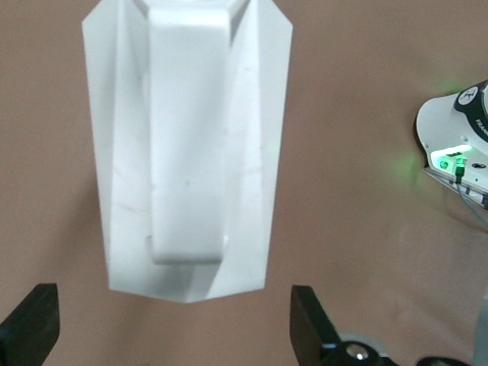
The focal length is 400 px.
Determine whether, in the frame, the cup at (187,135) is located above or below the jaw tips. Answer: The cup at (187,135) appears above the jaw tips in the frame.
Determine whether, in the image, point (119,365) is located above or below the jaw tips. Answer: Point (119,365) appears below the jaw tips in the image.
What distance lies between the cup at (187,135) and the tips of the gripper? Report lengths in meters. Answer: The cup at (187,135) is 0.074m away.
